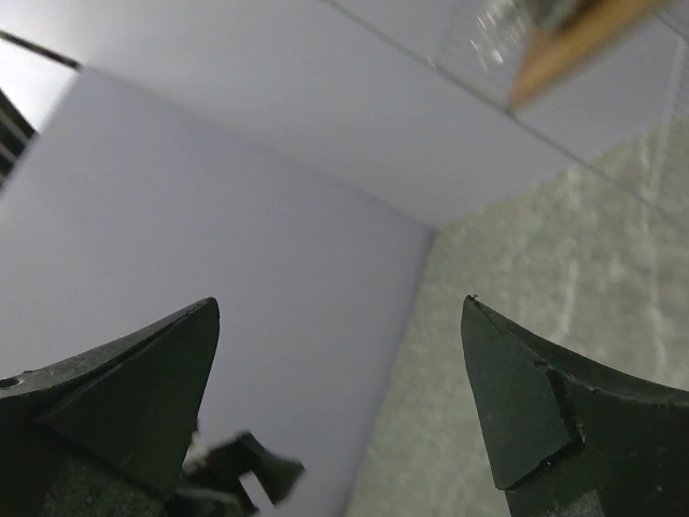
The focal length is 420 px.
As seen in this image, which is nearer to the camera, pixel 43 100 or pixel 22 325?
pixel 22 325

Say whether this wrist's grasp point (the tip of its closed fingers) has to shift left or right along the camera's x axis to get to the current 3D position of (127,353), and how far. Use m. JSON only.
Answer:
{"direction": "left", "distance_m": 0.045}

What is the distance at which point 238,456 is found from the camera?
530mm

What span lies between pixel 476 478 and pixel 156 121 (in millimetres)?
924

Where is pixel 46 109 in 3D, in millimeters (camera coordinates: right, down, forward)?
(-897, -431, 1225)

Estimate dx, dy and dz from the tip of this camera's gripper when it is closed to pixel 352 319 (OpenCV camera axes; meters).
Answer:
(0.004, 0.127, 0.829)

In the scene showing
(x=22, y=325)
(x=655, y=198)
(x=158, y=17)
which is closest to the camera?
(x=655, y=198)

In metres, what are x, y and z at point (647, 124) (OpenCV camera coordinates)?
(0.369, -0.165, 0.524)

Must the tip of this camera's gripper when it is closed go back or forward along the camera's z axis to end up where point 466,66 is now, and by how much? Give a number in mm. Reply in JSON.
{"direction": "forward", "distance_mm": 182}

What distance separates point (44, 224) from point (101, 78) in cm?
34.3

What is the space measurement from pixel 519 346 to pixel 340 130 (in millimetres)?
764

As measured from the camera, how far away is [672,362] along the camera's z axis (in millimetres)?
380

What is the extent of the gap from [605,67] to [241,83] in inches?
23.46

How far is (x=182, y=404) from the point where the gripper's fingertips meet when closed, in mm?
58

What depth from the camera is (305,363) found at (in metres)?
0.930

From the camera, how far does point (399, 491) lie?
0.698 m

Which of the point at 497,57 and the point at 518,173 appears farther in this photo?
the point at 518,173

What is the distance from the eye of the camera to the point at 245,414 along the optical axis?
87.7 centimetres

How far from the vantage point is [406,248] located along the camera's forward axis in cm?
105.1

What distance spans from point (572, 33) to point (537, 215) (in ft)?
1.417

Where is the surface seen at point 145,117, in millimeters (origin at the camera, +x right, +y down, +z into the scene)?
(-458, -306, 926)

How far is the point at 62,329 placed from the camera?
81.0 centimetres

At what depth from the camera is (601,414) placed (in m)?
0.063

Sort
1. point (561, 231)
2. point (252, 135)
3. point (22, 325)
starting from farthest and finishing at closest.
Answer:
point (252, 135), point (22, 325), point (561, 231)

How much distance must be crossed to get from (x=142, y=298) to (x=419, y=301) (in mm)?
588

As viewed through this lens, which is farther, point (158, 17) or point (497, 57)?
point (158, 17)

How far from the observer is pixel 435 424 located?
686 mm
